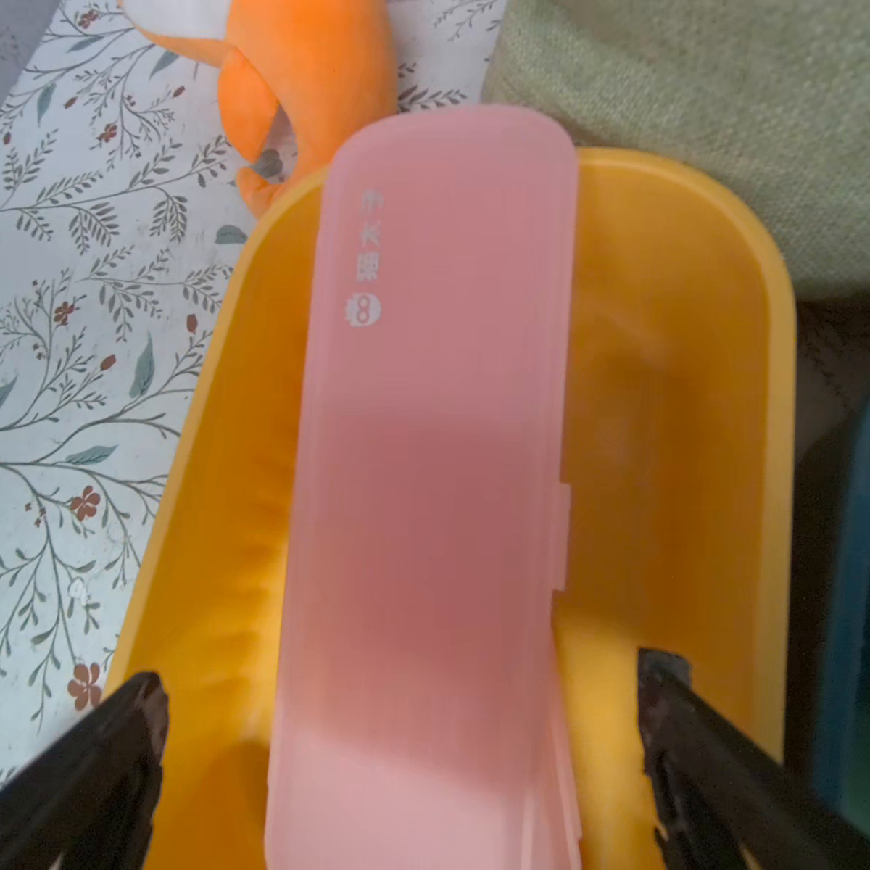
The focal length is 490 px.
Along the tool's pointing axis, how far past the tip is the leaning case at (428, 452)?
about 59 millimeters
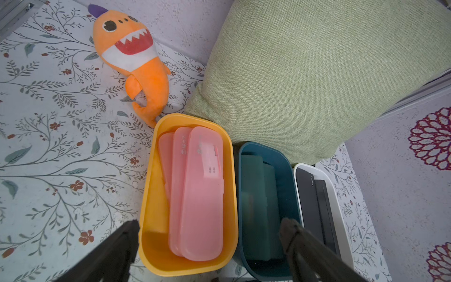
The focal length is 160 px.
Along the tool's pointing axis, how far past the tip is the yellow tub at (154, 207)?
about 139 millimeters
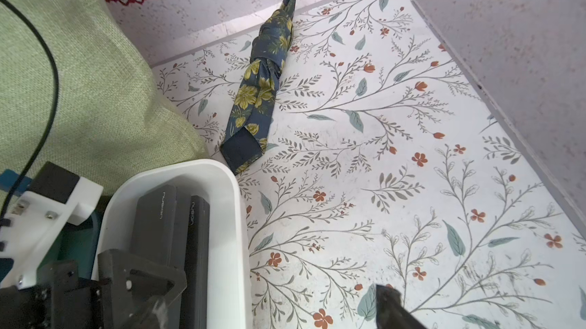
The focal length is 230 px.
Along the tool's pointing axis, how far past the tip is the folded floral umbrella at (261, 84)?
about 317 millimeters
